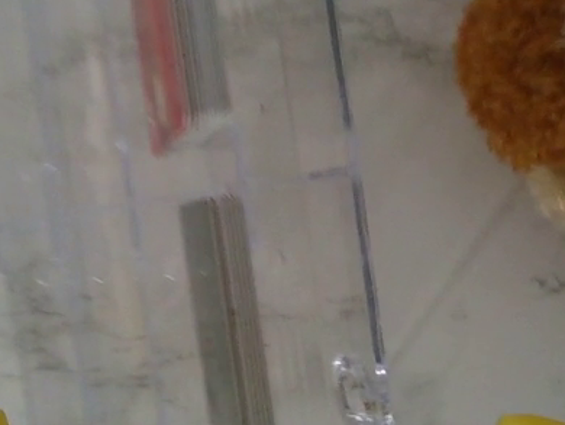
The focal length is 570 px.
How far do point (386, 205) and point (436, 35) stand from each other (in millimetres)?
64

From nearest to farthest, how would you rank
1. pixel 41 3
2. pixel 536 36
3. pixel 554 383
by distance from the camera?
pixel 536 36, pixel 41 3, pixel 554 383

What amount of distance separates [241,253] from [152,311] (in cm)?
10.6

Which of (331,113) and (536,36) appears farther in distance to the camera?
(331,113)

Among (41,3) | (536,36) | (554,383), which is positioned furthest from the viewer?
(554,383)

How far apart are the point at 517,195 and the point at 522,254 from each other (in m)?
0.022

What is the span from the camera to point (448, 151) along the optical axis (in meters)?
0.212

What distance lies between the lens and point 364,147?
20.9cm

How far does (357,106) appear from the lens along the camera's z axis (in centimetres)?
20.9

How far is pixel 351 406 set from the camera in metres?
0.209

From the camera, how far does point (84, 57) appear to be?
7.78 inches

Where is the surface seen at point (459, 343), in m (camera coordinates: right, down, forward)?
(0.065, 0.048, 0.214)

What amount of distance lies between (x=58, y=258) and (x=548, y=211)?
0.161 meters

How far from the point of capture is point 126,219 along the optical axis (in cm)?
20.0

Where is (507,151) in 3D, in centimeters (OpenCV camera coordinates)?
(6.9, -1.9, 17.9)

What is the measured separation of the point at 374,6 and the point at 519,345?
5.35 inches

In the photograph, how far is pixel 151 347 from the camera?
20.1 cm

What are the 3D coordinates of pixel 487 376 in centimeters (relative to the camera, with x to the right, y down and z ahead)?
(7.6, 6.1, 21.5)

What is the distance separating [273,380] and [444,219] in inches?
3.37

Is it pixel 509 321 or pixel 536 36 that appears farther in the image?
pixel 509 321

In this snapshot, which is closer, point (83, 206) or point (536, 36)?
point (536, 36)

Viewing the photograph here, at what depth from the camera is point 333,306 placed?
20.8 cm

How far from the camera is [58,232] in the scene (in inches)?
7.76
